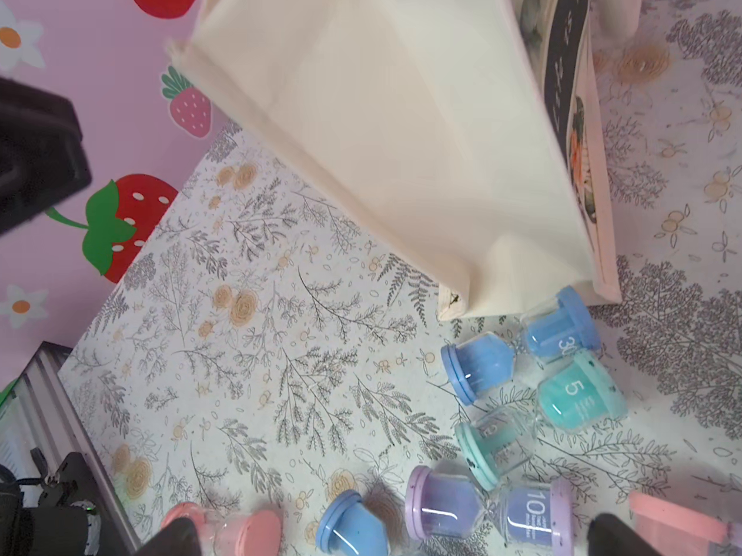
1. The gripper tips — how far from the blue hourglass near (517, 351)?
21.1 cm
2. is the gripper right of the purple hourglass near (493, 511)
Nope
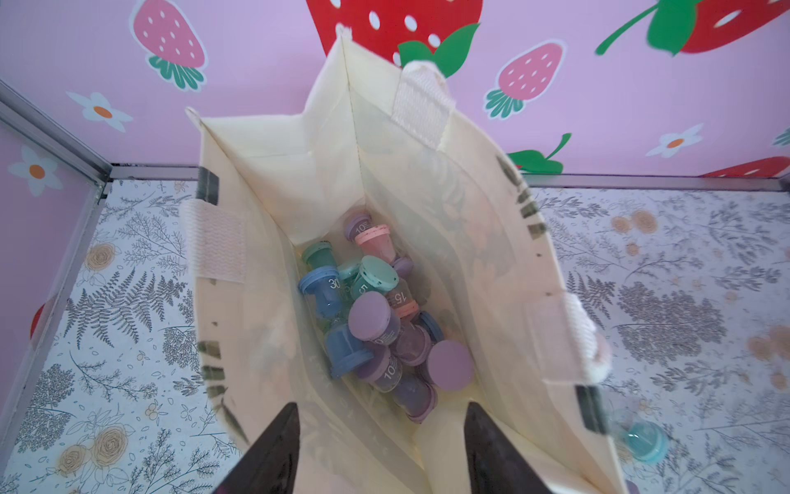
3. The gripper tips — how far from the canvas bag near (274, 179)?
17.2 cm
